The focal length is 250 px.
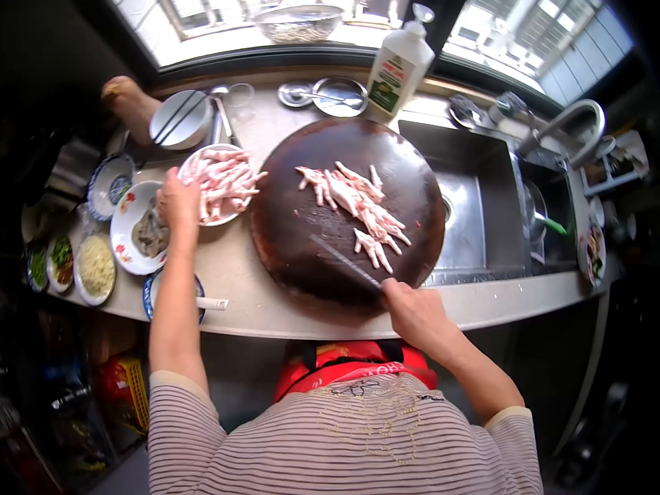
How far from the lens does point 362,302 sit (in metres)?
0.439

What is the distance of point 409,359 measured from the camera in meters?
0.403

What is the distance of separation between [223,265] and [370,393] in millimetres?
366

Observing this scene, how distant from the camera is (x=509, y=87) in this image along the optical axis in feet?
1.482

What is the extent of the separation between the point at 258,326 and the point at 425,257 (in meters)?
0.348

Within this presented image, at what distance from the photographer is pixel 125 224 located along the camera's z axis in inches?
16.65

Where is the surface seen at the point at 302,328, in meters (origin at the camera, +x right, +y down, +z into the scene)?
(-0.049, 0.152, 0.461)

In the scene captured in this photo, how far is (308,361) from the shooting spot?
422mm

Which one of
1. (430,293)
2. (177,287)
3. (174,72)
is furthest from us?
(174,72)

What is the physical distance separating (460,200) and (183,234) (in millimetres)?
748

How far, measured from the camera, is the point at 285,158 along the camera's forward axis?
459 millimetres

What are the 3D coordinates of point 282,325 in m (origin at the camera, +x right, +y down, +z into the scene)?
(-0.089, 0.150, 0.465)

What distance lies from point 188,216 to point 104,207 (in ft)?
1.223

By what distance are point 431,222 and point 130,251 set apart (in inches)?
24.69

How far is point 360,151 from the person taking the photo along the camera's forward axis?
47.5 centimetres

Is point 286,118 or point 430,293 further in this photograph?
point 286,118

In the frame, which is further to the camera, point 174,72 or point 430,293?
point 174,72

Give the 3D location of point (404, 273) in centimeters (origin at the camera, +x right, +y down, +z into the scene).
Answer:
(14.0, 4.9, 45.9)

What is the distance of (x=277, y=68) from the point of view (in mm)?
487

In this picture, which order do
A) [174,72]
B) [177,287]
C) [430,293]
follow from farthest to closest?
[174,72]
[430,293]
[177,287]

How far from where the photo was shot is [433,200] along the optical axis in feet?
1.579

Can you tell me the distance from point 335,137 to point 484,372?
0.480 meters
